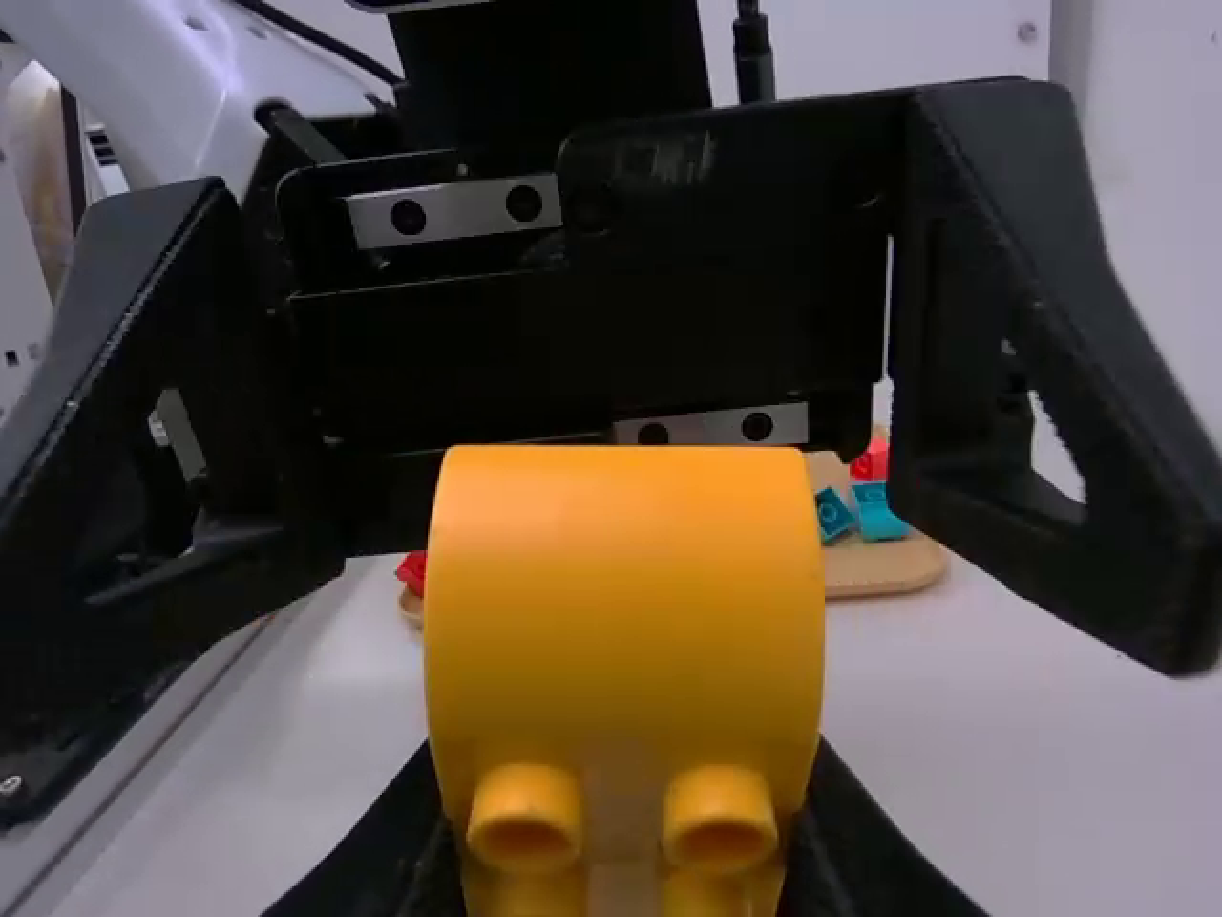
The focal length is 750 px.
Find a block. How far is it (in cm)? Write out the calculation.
Position in the image: (837, 520)
Endpoints: (831, 487), (839, 538)
Size in pixels = √((839 - 831)² + (538 - 487)²) = 52 px
Real size ≈ 3.6 cm
Depth = focal length · real size / size in pixels = 750 · 3.6 / 52 = 51.9 cm
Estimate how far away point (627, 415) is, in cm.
13.1
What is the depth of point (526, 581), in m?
0.07
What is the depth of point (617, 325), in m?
0.12
